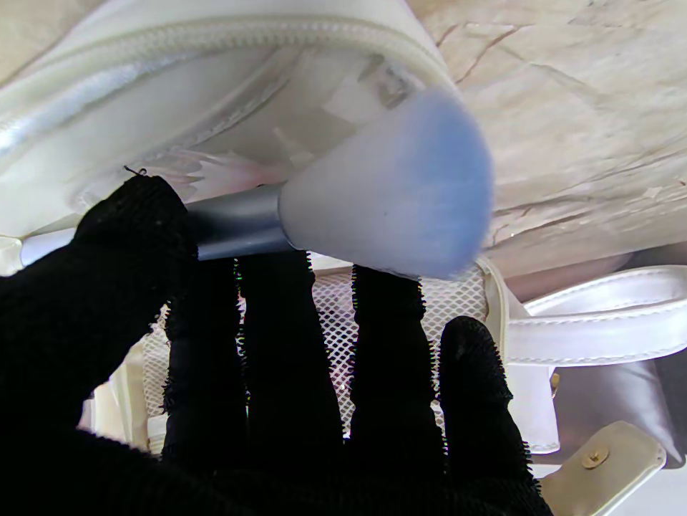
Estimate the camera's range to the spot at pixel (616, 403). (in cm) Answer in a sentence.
The camera is 43 cm from the spot at pixel (616, 403).
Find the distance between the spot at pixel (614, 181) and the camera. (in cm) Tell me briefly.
About 19 cm from the camera.
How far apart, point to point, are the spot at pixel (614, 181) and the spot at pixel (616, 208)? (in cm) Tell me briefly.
Roughly 7 cm in a straight line.
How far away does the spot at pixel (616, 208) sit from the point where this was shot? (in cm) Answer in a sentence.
I'd say 25 cm.
